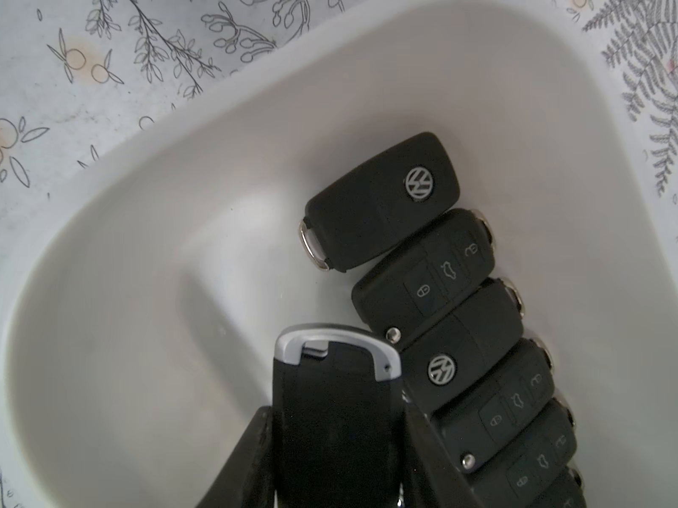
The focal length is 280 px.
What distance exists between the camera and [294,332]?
89 millimetres

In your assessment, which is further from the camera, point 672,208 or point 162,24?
point 672,208

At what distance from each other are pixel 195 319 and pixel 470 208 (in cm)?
13.0

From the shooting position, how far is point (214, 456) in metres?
0.101

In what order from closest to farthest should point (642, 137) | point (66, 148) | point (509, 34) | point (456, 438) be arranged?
point (509, 34), point (66, 148), point (456, 438), point (642, 137)

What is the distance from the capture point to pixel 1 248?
107 mm

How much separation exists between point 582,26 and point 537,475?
8.21 inches

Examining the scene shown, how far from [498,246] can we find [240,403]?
133 millimetres

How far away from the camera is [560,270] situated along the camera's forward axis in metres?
0.117

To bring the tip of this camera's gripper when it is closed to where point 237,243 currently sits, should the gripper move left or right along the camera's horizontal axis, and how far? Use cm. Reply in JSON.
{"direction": "left", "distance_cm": 4.0}

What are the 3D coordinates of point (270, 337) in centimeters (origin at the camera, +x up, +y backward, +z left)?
(-3.5, -12.6, 3.0)

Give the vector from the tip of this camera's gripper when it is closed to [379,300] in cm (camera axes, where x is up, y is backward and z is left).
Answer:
(3.3, -2.2, -1.8)

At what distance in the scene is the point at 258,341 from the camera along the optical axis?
0.125 meters

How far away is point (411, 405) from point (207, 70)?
0.140m

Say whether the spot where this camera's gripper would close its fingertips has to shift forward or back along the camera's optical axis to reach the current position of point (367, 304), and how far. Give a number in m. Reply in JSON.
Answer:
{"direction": "forward", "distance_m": 0.021}

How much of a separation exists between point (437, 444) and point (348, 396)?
0.025m

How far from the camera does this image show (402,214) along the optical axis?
0.380 ft

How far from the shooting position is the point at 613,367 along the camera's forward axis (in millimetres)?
122

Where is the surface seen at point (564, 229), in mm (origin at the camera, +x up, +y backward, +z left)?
(8, -105, -82)

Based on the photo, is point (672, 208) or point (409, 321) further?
point (672, 208)

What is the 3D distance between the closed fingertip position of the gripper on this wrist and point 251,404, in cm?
4.8

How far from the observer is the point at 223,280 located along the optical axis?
4.69 inches

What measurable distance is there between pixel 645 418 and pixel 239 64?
0.220m

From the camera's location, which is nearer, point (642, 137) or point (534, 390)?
point (534, 390)

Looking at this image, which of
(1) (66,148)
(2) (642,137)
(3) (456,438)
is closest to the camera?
(1) (66,148)

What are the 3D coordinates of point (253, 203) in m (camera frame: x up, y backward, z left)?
(0.019, -0.117, 0.035)

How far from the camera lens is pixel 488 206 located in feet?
0.420
